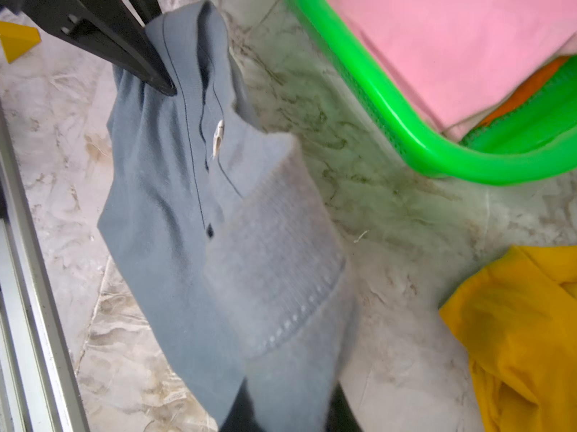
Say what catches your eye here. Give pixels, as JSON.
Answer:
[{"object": "orange t-shirt", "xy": [524, 93]}]

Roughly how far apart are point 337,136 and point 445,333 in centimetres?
19.3

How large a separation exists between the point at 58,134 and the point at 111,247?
20.6 centimetres

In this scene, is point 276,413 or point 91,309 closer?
point 276,413

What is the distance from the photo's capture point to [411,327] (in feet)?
0.67

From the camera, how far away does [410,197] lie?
22.7 centimetres

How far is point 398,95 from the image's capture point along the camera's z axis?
0.15 metres

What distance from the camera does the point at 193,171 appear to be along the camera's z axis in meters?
0.18

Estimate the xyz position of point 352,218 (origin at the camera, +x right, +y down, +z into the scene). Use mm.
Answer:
(61, 2, 232)

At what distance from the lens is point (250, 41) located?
0.973 feet

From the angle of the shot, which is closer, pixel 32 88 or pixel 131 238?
pixel 131 238

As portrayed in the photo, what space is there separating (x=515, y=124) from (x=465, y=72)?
6.9 centimetres

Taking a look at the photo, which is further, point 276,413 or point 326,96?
point 326,96

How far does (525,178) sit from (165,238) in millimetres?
239

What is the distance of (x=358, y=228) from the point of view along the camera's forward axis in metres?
0.23

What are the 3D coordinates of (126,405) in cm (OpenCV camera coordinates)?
(-15.2, 16.7, 23.1)

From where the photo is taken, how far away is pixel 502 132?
0.21m

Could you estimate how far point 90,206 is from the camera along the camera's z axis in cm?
28.4
